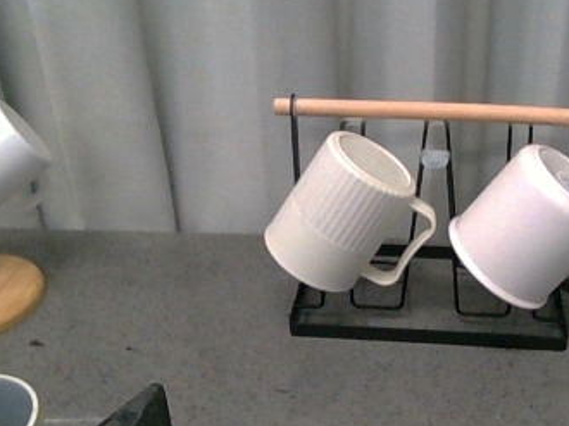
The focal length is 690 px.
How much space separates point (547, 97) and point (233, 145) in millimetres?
299

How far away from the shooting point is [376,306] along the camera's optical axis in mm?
580

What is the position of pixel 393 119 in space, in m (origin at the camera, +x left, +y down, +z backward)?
(-0.090, -0.076, -0.557)

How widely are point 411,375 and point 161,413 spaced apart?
43.8cm

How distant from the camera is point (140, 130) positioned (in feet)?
2.241

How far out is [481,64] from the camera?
0.638 metres

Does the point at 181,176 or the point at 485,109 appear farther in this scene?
the point at 181,176

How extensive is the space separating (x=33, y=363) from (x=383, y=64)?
15.28 inches

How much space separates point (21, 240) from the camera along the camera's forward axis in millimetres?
742

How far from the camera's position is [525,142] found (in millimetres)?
551

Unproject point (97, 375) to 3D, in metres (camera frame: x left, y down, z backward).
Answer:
(0.141, 0.125, -0.543)

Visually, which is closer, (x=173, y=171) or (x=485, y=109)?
(x=485, y=109)

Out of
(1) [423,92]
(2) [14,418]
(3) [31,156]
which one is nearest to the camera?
(2) [14,418]

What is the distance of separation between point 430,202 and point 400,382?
0.149 metres

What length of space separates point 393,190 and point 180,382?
0.217 metres

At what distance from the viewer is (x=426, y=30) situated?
591 millimetres

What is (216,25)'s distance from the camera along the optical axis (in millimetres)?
625

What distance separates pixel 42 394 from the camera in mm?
532

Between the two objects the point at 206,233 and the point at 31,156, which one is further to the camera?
the point at 206,233

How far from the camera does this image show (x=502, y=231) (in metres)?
0.457

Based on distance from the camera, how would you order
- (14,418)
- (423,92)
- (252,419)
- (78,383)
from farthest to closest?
(423,92) → (78,383) → (252,419) → (14,418)

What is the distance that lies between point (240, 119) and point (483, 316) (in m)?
0.290

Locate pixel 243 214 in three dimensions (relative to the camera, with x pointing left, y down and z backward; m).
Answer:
(0.039, 0.002, -0.719)
